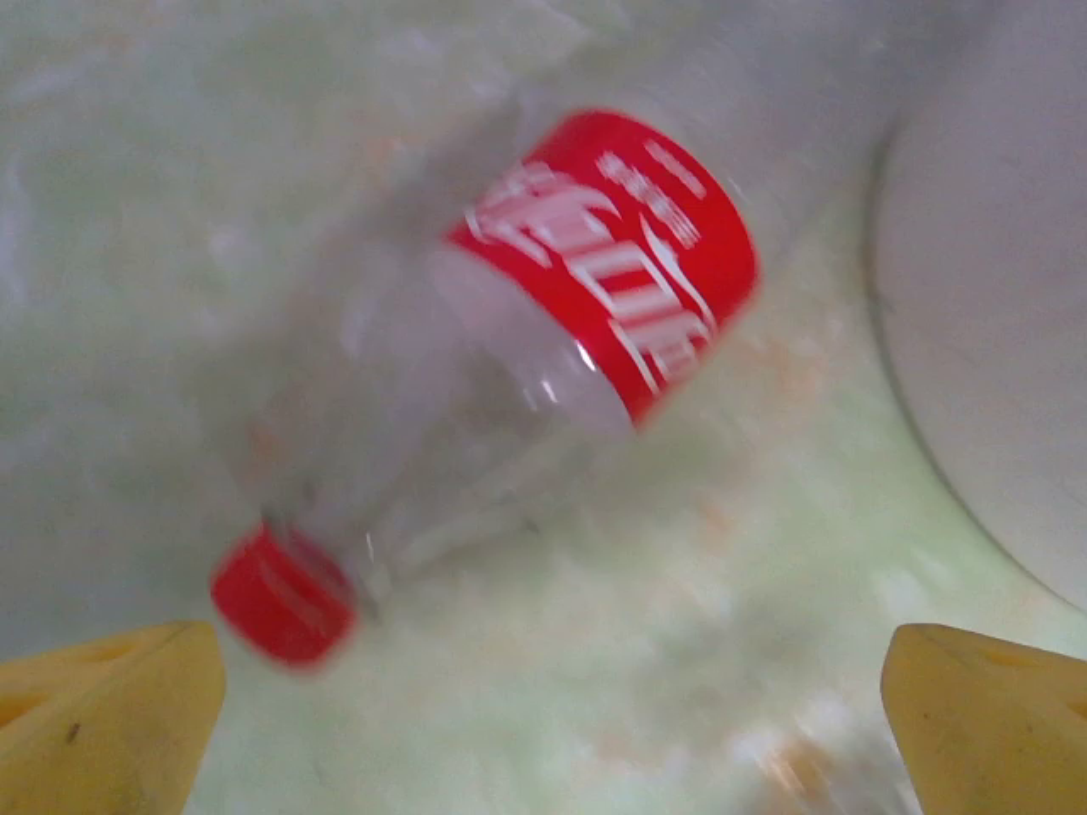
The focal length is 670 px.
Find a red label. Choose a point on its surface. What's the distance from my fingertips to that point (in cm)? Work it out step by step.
Where the fingertips would meet: at (551, 615), depth ≈ 9.5 cm
Red label: at (608, 224), depth ≈ 12.7 cm
Forward = object depth − fingertip depth = 12.7 − 9.5 = 3.2 cm
Right of the fingertips ≈ 1.1 cm
Down from the fingertips ≈ -6.5 cm
Total distance = √(forward² + right² + down²) = √(3.2² + 1.1² + (-6.5)²) = 7.3 cm
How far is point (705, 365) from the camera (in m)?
0.19
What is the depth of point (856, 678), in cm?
17.8
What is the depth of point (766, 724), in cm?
17.4
